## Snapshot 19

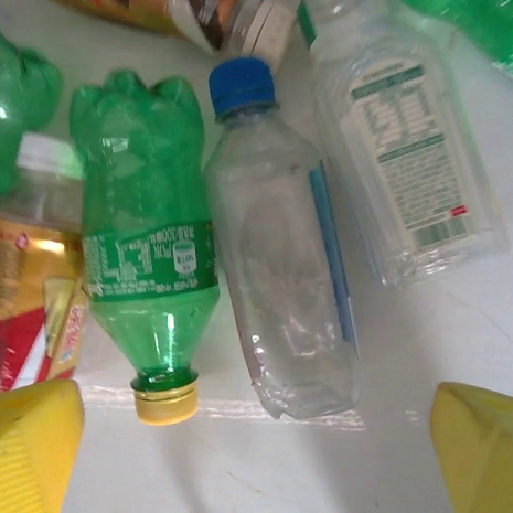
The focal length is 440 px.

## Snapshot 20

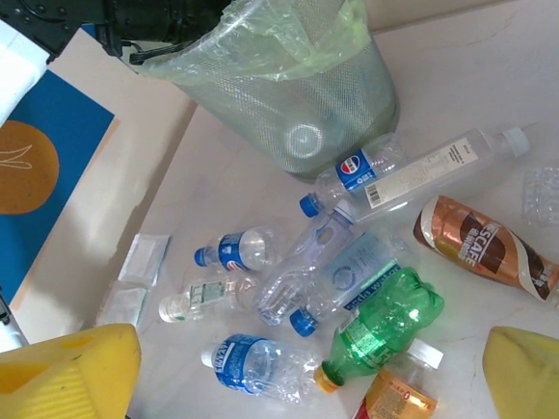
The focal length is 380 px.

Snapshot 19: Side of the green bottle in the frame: left.
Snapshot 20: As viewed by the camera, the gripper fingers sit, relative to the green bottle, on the left.
